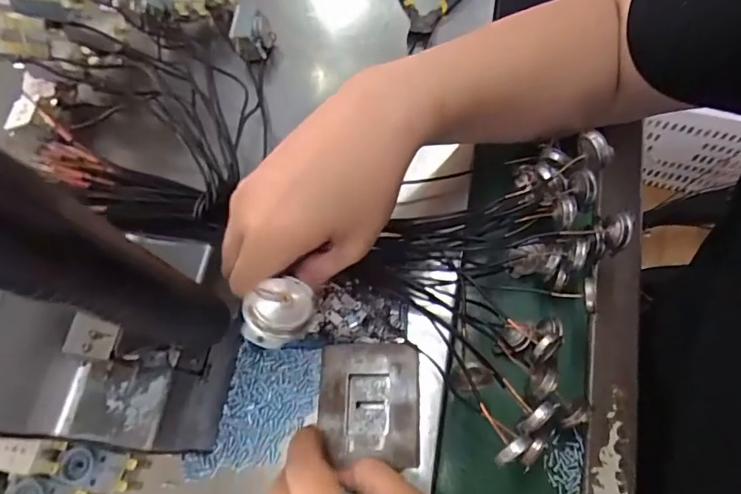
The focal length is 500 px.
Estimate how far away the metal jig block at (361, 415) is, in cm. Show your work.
Opposite edges: (394, 343), (394, 469)
Real span ~ 8.2 cm
Apparent span = 469 - 343 = 126 px
Depth = focal length * real span / apparent span = 500 * 8.2 / 126 = 32.5 cm
